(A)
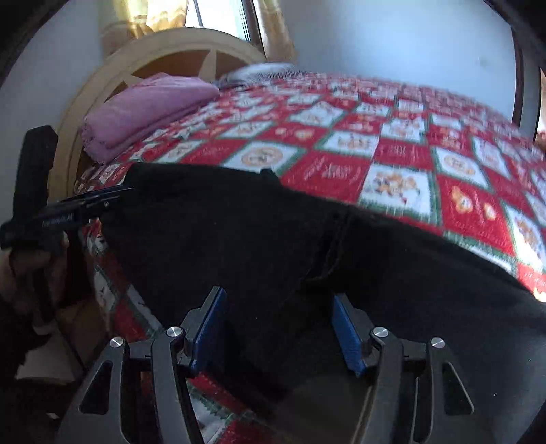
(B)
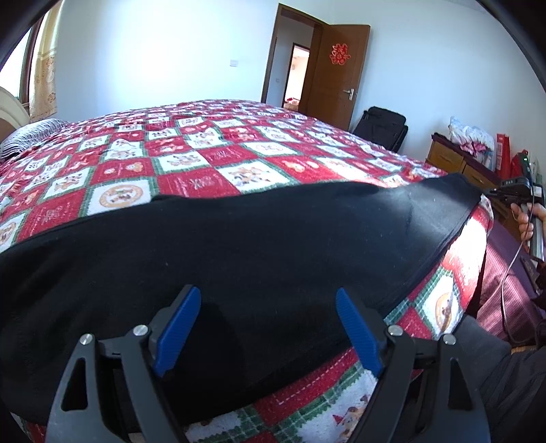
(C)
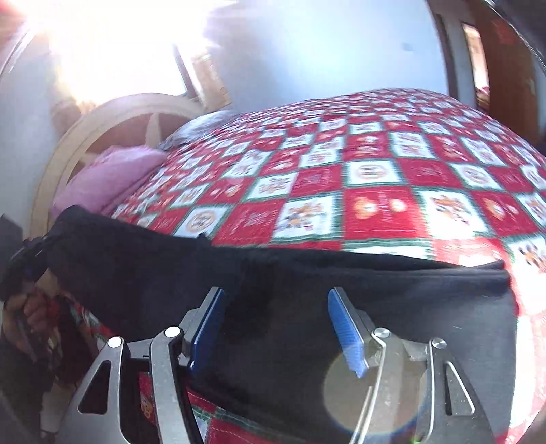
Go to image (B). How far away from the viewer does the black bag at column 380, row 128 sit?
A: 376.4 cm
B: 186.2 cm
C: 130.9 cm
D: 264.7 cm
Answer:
B
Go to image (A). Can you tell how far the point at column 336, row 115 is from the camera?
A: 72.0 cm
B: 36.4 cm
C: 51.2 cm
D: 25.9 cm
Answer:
B
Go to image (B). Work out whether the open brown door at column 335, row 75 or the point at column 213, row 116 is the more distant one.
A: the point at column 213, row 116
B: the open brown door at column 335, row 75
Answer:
B
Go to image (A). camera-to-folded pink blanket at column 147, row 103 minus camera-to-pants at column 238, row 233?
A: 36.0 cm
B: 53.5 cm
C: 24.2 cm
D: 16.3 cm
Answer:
A
